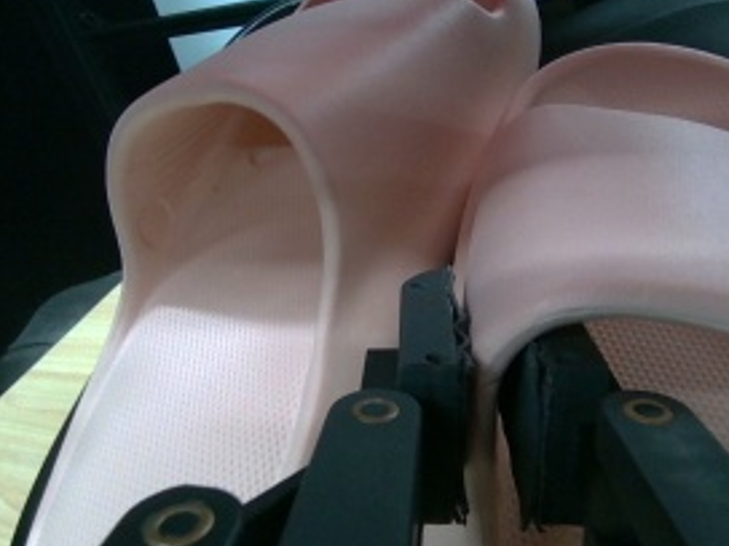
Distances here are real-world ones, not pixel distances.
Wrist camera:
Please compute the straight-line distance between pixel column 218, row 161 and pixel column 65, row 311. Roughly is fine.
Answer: approx. 152 cm
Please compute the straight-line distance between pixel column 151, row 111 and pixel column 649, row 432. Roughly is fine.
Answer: approx. 13 cm
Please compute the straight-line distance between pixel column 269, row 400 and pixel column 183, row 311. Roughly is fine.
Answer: approx. 5 cm
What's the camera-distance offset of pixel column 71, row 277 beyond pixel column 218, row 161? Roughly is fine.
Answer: approx. 132 cm
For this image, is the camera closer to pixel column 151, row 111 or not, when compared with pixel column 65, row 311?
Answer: yes
